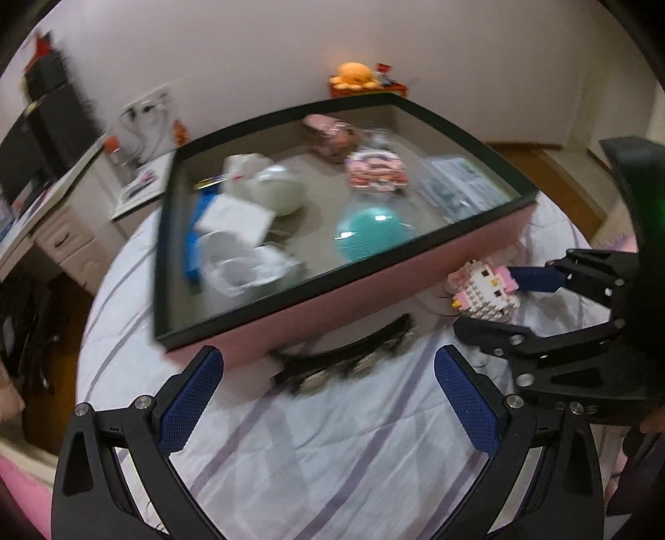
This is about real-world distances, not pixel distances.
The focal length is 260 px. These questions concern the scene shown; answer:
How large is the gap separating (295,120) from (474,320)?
0.269 metres

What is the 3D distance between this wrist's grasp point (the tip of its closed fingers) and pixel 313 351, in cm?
2.5

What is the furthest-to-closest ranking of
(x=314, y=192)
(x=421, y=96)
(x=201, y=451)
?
1. (x=421, y=96)
2. (x=314, y=192)
3. (x=201, y=451)

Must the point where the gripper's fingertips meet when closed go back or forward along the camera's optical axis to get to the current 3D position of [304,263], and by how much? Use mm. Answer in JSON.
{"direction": "forward", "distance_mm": 52}

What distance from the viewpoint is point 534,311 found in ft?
0.469

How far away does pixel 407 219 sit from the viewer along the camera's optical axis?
198 mm

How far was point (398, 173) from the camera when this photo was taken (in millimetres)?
207

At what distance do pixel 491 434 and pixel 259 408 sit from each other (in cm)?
12.1

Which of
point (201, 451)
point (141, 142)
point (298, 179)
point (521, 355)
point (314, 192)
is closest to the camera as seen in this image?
point (521, 355)

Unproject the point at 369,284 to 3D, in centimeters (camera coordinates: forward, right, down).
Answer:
(12.9, 2.2, 0.6)

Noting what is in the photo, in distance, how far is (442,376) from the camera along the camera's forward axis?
96mm

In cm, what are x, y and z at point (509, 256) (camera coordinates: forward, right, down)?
(17.3, 15.2, -1.5)

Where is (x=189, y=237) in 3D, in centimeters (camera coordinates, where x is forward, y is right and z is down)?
(19.7, -11.8, -3.1)

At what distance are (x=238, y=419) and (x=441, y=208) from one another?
21.3 centimetres

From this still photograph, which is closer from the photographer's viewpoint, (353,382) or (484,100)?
(353,382)

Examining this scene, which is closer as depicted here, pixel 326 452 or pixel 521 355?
pixel 521 355

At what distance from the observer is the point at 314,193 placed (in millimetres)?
228

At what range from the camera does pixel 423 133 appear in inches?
9.61

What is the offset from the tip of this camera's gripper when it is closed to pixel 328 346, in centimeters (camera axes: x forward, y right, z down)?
(2.1, 0.2, 1.0)

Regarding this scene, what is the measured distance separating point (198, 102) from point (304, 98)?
503 mm

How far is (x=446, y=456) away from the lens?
0.104 meters

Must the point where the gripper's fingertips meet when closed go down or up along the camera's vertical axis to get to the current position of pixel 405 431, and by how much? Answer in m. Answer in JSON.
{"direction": "down", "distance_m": 0.052}

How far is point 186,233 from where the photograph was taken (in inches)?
7.82

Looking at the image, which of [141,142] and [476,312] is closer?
[476,312]

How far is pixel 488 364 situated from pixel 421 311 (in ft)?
0.191

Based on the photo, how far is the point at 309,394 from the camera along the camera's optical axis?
135mm

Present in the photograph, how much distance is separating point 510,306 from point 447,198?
0.097 m
